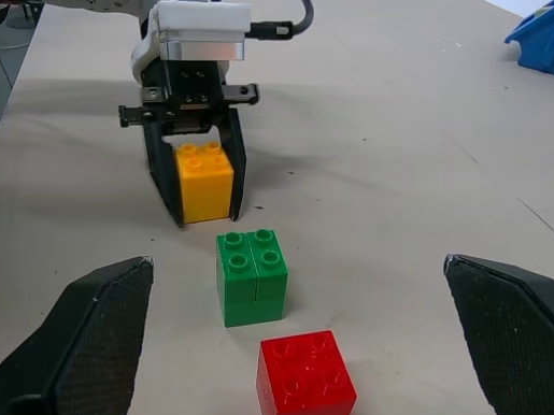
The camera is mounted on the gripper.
depth from camera for the orange-yellow cube at (206, 181)
[a] 2011 mm
[b] 497 mm
[c] 247 mm
[d] 1000 mm
c

depth from camera for pixel (229, 58)
[a] 150 mm
[b] 236 mm
b

depth from camera for the green cube at (253, 275)
[a] 187 mm
[b] 394 mm
a

depth from camera for the red cube at (304, 388)
[a] 67 mm
[b] 142 mm
b

depth from camera for pixel (260, 257)
[a] 121 mm
[b] 196 mm
[c] 75 mm
b

